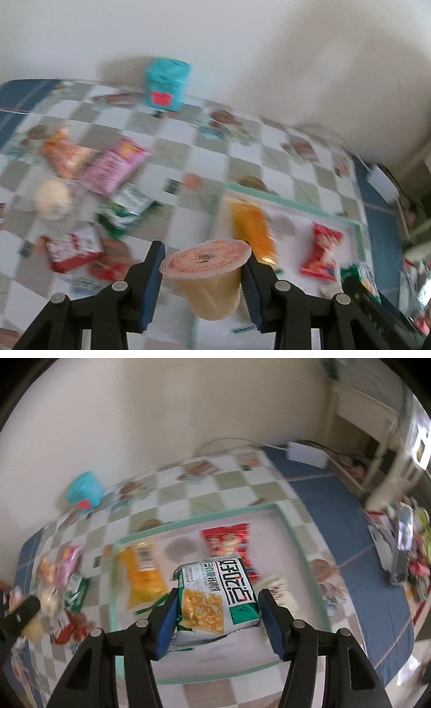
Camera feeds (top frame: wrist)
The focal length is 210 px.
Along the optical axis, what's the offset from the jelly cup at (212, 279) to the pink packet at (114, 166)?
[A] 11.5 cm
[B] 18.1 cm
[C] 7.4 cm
[B] 18.1 cm
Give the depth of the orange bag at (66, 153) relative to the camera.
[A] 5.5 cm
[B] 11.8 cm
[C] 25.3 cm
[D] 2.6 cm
[C] 25.3 cm
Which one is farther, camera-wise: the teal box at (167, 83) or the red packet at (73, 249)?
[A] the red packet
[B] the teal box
[B] the teal box
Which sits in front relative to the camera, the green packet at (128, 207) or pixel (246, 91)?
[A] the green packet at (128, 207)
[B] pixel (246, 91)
[A] the green packet at (128, 207)
